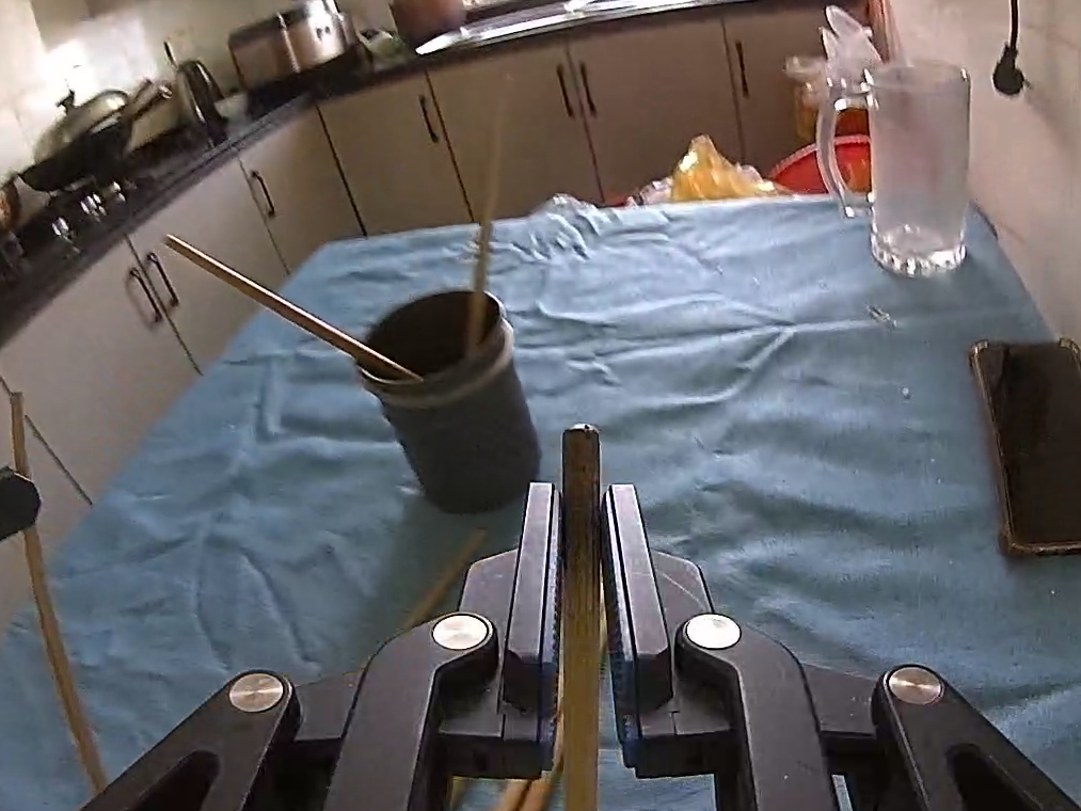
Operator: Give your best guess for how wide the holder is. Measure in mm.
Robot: 71 mm
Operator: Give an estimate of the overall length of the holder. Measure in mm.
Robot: 124 mm
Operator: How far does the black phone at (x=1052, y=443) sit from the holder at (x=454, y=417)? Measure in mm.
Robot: 321 mm
